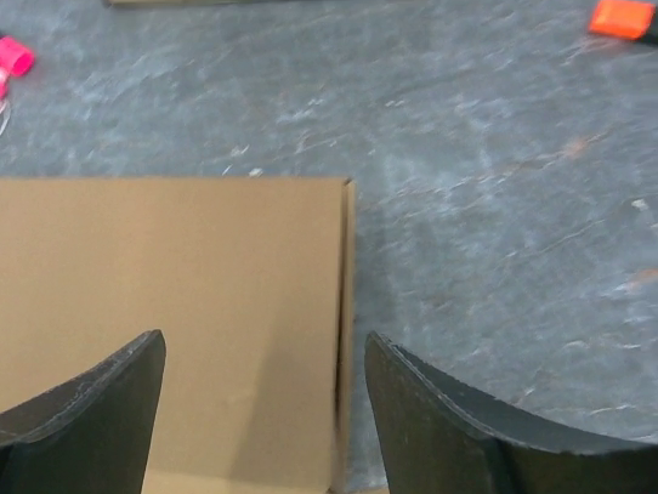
The forward offset of the orange-capped highlighter at pixel [618, 17] from the gripper's fingertips along the tool axis is 28.3 centimetres.
To line up with the orange-capped highlighter at pixel [618, 17], the gripper must shift right.
